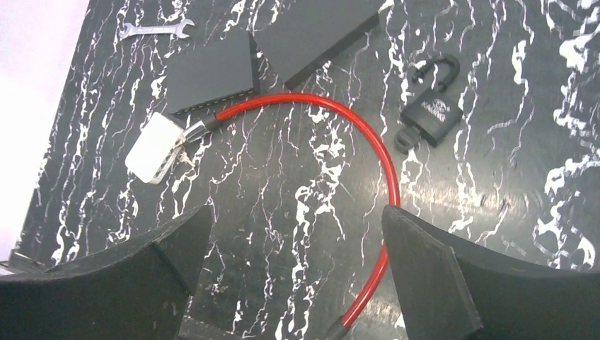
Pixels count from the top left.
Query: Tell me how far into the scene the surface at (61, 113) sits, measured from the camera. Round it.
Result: Roughly 0.63 m
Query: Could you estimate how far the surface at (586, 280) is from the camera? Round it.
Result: Roughly 0.05 m
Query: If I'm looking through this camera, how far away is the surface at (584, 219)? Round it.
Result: Roughly 0.31 m
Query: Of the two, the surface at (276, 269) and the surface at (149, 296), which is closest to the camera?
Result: The surface at (149, 296)
